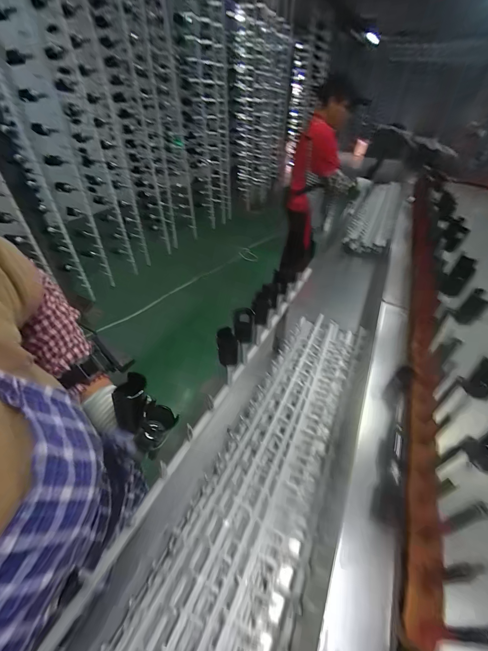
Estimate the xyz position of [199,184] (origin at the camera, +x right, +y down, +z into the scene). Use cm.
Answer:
(-32.4, -102.5, 197.9)

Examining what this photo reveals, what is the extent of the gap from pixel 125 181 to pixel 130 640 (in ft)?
5.163

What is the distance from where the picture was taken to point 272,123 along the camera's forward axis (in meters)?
2.397

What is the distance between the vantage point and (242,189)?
2.390 metres

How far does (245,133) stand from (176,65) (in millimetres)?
660

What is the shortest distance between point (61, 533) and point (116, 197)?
1.503m

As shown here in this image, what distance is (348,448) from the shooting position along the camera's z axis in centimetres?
67.8

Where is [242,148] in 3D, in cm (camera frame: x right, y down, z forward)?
(-1.3, -143.1, 220.9)

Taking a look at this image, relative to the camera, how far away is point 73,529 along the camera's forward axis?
0.739 ft

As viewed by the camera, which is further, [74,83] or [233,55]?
[233,55]

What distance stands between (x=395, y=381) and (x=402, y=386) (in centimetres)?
2.1

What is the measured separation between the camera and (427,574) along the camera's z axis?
376mm

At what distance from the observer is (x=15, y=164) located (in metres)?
1.043

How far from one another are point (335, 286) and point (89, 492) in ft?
4.367

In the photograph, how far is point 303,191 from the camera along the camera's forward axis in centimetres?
176.8

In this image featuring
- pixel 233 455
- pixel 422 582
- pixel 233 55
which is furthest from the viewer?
pixel 233 55

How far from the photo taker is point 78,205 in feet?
4.067

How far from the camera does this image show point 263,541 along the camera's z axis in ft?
1.705

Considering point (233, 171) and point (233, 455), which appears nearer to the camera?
point (233, 455)

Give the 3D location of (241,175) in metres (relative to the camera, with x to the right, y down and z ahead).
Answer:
(-0.020, -1.295, 2.361)

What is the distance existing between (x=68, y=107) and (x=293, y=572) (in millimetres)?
1663

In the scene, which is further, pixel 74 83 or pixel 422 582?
pixel 74 83

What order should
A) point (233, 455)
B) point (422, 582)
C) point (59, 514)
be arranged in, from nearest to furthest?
point (59, 514), point (422, 582), point (233, 455)
